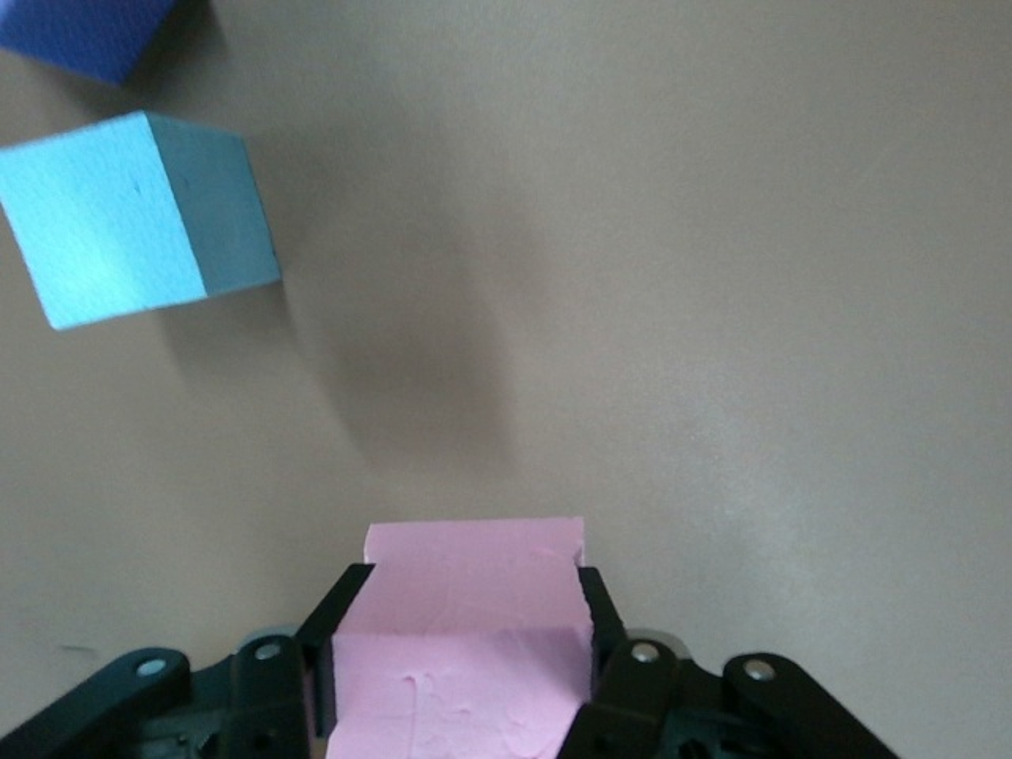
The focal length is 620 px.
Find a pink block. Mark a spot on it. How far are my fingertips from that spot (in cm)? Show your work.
Where the fingertips would meet: at (472, 618), depth: about 16.4 cm
Pink block: at (462, 644), depth: about 12.7 cm
Forward = object depth - fingertip depth = 12.7 - 16.4 = -3.7 cm
Right of the fingertips: about 0.0 cm
Down from the fingertips: about -0.9 cm
Straight-line distance = sqrt(forward^2 + right^2 + down^2) = sqrt((-3.7)^2 + 0.0^2 + (-0.9)^2) = 3.8 cm
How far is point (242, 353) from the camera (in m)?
0.274
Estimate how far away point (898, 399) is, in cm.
25.9
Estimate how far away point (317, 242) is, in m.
0.259
